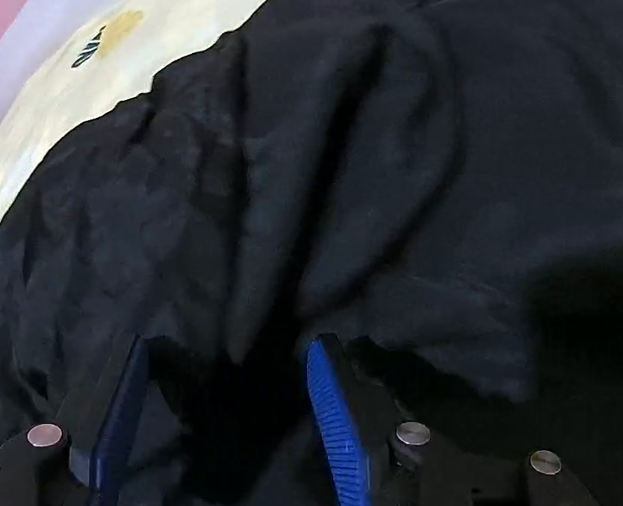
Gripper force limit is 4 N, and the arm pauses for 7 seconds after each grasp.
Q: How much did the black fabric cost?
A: Can't tell from the photo.
Q: Camera distance of the rumpled black garment @ [490, 149]?
A: Approximately 13.4 cm
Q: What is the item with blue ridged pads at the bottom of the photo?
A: A gripper's jaws.
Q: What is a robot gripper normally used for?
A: It is used to grasp, hold and move objects.
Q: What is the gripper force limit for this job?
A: The gripper force limit is 4 N.
Q: What depth would a depth sensor at the camera report for pixel [278, 286]?
A: Approximately 14.3 cm
